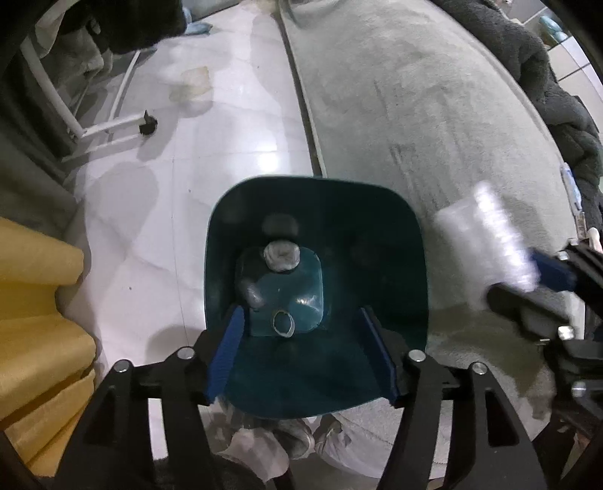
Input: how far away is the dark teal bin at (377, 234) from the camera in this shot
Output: I'd estimate 300 mm.
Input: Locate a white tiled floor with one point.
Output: (211, 166)
